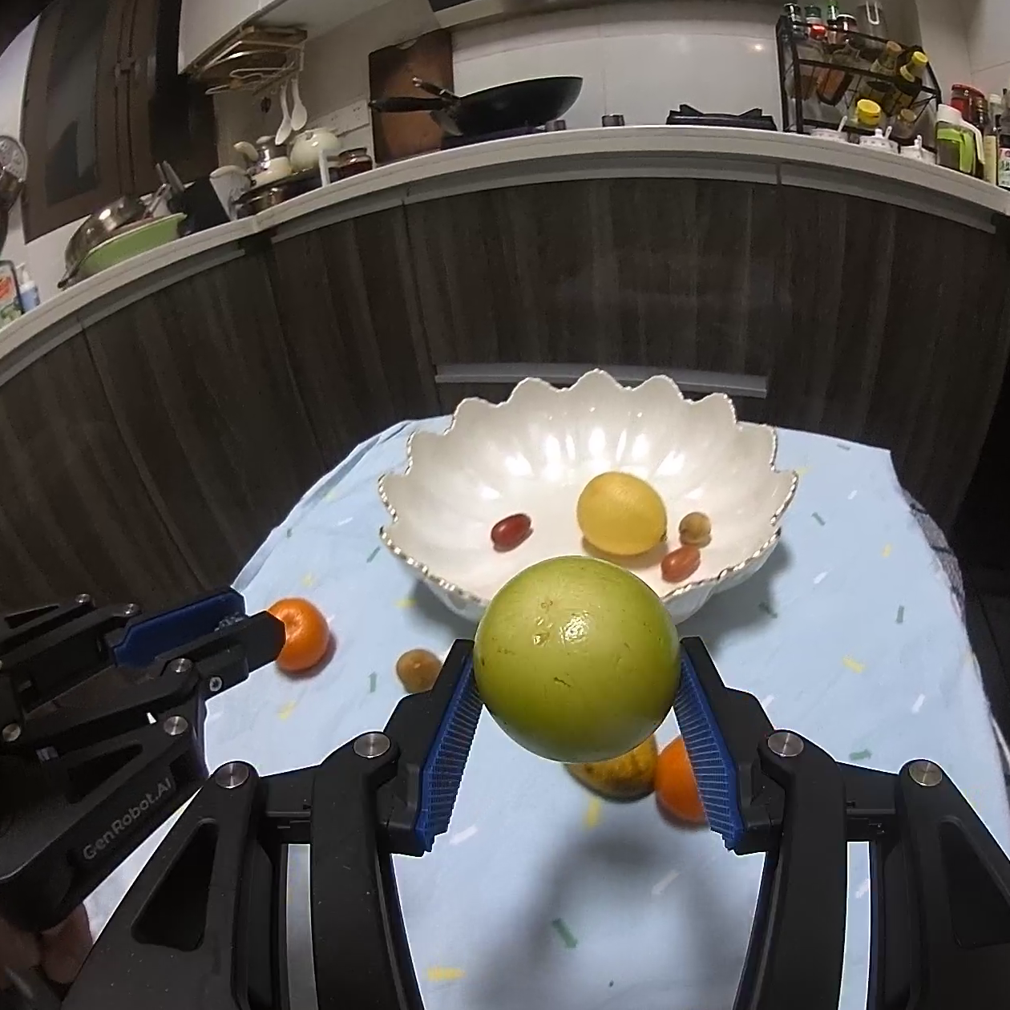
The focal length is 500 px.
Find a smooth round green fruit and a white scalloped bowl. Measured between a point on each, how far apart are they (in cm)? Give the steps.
Smooth round green fruit: at (575, 656), depth: about 8.8 cm
White scalloped bowl: at (527, 454), depth: about 43.0 cm
Difference across the image: about 9.4 cm
Depth difference = 43.0 - 8.8 = 34.2 cm
Total distance = sqrt(difference across the image^2 + depth difference^2) = sqrt(9.4^2 + 34.2^2) = 35.5 cm
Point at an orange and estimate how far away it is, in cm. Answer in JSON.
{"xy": [304, 649], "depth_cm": 26.6}
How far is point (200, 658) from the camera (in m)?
0.115
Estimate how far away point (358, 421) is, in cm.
97.8
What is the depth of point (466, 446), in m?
0.407
